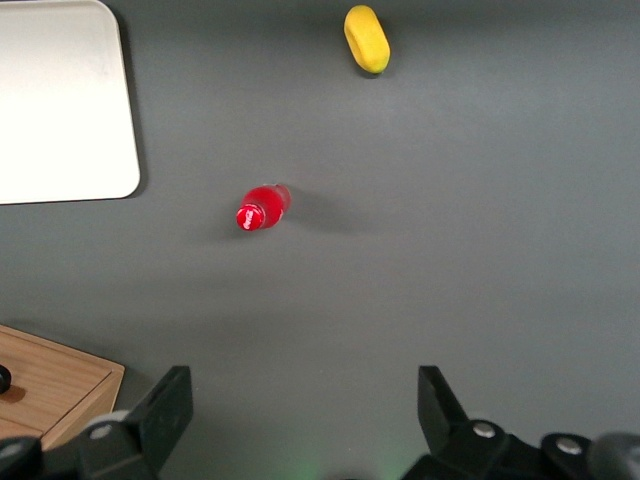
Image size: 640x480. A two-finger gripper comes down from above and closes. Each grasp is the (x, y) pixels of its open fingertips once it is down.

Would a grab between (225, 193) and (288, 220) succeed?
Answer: Yes

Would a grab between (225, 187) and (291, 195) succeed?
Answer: No

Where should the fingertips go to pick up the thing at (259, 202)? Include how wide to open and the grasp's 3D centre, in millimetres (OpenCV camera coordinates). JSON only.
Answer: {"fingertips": [[255, 239], [261, 188]], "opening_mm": 59, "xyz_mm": [-74, -29, 435]}

